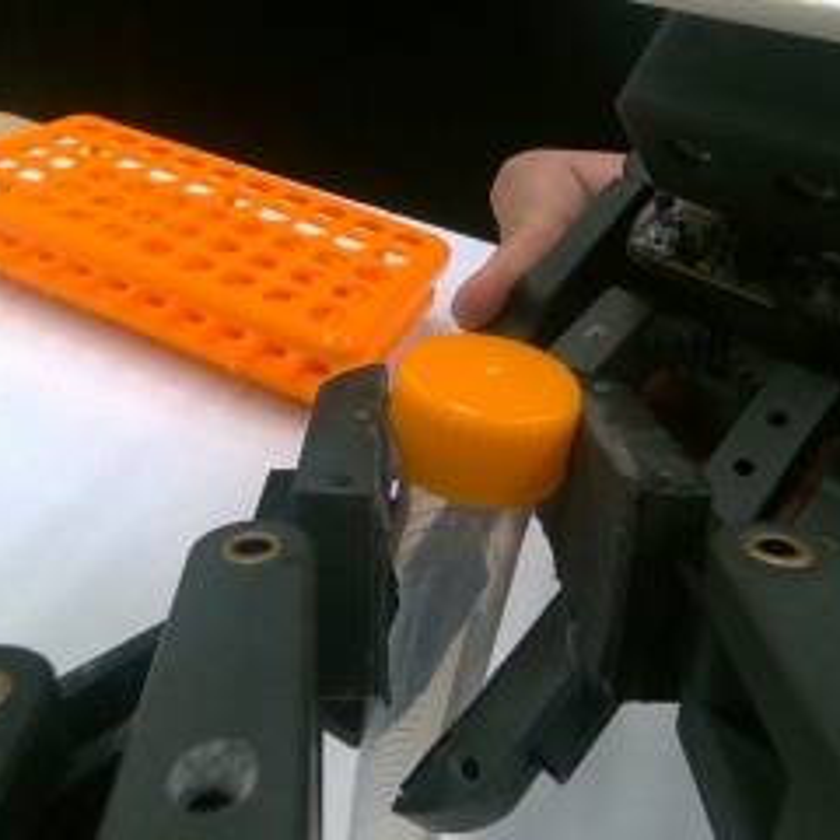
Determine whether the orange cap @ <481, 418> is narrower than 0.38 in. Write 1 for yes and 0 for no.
0
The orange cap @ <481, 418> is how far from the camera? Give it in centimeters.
9.1
